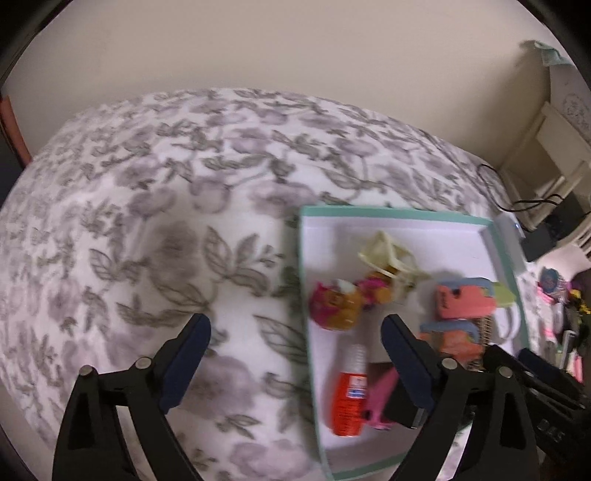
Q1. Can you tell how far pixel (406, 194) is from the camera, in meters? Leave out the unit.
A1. 0.264

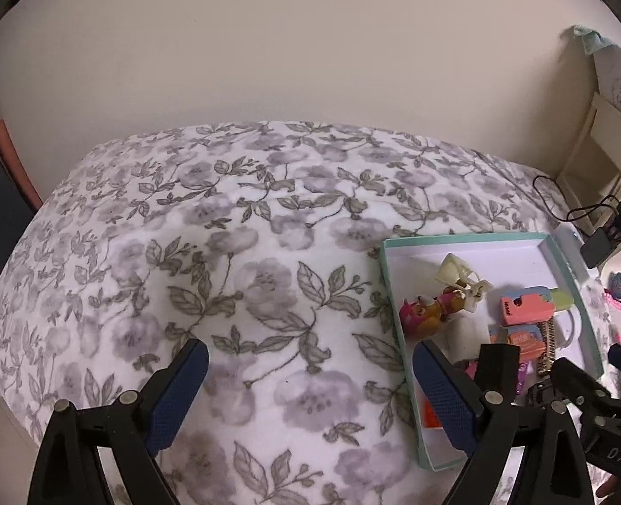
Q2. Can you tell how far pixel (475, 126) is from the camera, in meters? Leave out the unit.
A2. 0.449

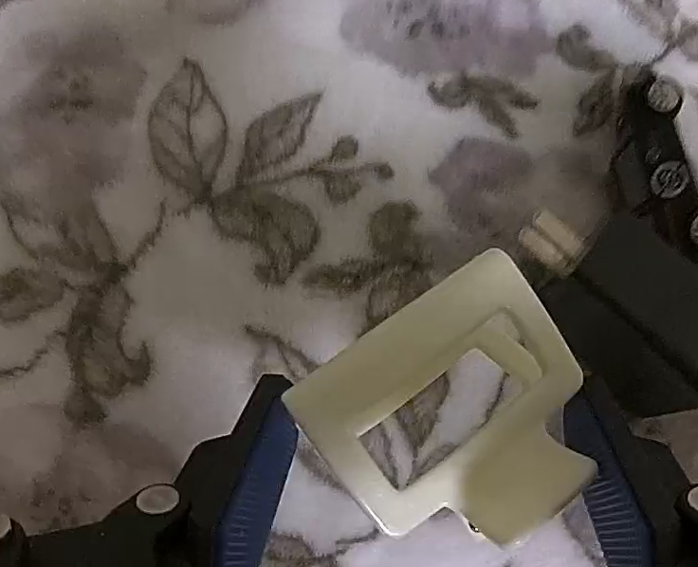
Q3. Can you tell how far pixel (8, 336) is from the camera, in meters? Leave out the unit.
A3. 0.151

